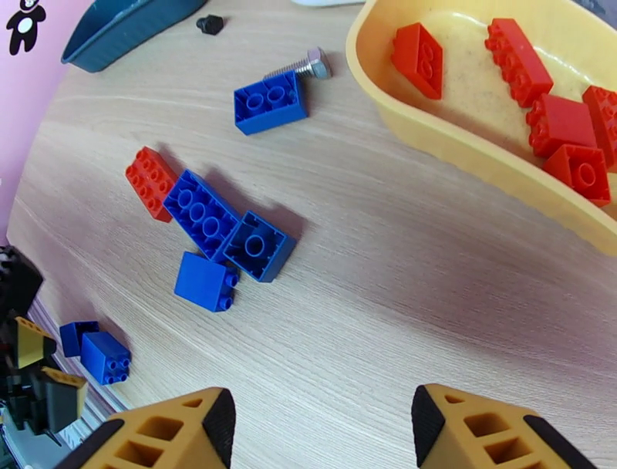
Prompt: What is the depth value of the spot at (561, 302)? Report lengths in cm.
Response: 15.7 cm.

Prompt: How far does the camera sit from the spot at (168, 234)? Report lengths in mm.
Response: 237 mm.

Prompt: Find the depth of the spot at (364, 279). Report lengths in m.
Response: 0.194 m.

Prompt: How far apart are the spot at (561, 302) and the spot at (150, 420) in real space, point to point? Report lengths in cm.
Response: 21.8 cm.

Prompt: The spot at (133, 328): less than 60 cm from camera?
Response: Yes.

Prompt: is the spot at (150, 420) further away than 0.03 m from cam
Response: Yes.

